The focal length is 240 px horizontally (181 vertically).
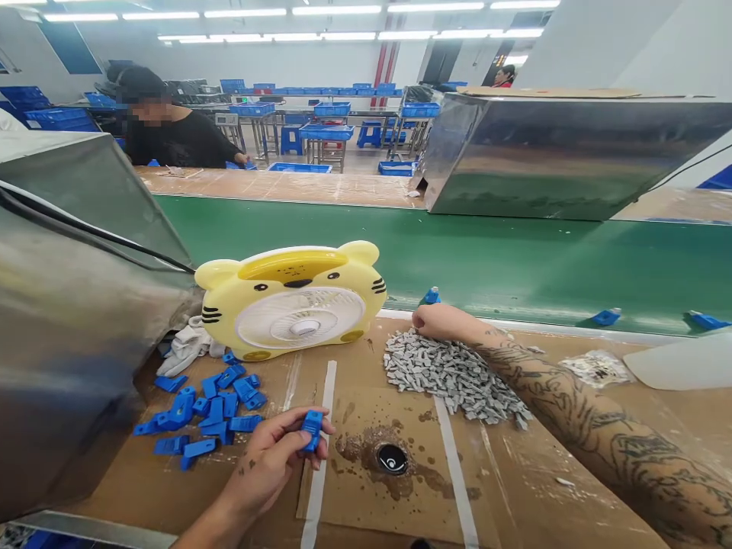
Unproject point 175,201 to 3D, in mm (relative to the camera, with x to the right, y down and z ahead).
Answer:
(-838, -433, 891)

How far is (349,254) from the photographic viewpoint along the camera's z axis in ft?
0.890

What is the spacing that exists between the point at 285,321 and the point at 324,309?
55 mm

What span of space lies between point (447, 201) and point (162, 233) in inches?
34.14

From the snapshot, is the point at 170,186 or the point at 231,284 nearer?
the point at 231,284

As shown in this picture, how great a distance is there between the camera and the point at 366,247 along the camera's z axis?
28.4cm

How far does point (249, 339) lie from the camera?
31.1 centimetres

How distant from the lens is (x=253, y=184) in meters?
0.985

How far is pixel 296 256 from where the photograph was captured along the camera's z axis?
236 mm

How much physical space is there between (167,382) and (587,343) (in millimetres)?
770

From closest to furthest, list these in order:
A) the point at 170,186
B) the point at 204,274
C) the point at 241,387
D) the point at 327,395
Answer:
1. the point at 204,274
2. the point at 241,387
3. the point at 327,395
4. the point at 170,186

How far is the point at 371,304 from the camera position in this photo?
365 millimetres

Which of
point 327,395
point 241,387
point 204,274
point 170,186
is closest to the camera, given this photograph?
point 204,274

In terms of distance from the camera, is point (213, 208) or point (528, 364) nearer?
point (528, 364)

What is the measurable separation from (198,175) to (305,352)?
124.2cm

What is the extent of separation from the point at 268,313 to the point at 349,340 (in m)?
0.203

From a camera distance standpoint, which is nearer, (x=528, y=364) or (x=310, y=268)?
(x=310, y=268)

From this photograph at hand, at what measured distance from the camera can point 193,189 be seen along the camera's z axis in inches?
34.90

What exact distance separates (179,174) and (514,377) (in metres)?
1.479

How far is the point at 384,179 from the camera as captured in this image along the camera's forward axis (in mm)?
1173

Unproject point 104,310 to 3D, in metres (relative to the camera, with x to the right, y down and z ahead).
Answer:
(-0.300, 0.057, 0.216)

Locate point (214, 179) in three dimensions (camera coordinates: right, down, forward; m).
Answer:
(-0.721, -0.606, 1.007)

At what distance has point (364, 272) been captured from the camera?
0.294m
